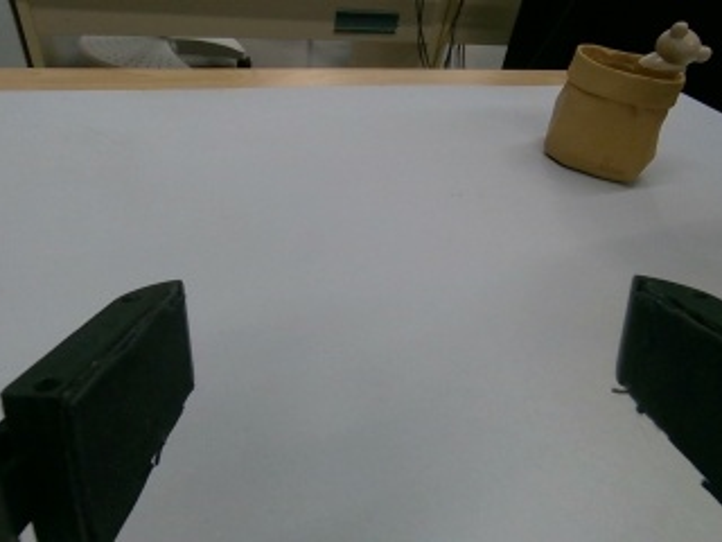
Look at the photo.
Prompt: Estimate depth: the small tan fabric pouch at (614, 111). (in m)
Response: Roughly 0.342 m

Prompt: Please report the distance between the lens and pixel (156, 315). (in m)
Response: Roughly 0.078 m

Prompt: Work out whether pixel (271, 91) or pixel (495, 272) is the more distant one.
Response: Pixel (271, 91)

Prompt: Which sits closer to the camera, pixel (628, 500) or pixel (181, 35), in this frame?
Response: Pixel (628, 500)

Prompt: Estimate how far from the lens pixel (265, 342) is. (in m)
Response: Roughly 0.204 m

